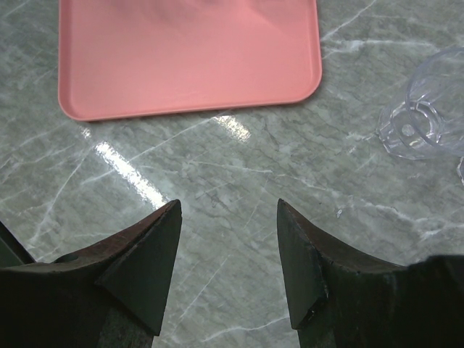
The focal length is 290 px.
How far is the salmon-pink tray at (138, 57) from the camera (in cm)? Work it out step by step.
True size: about 31.1 cm
Opposite edges: (59, 60), (320, 60)
Size in the image = 320 - 59 = 261 px
Depth = focal length * true size / size in the image = 290 * 31.1 / 261 = 34.6 cm
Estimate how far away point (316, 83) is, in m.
0.302
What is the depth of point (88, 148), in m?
0.341
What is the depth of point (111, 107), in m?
0.338
